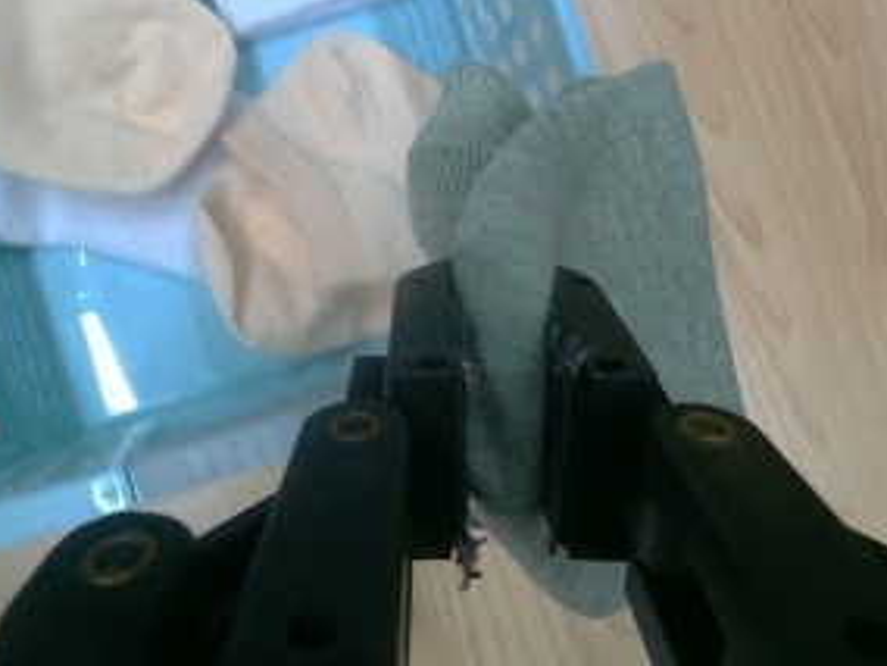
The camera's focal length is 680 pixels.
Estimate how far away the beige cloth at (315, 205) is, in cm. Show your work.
True size ≈ 11.6 cm
Endpoints: (304, 351), (329, 36)
Size in the image = √((329 - 304)² + (351 - 36)²) = 316 px
Distance from the camera = focal length × true size / size in the image = 680 × 11.6 / 316 = 25.0 cm
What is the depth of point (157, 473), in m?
0.164
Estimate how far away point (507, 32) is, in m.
0.214
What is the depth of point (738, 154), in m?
0.280
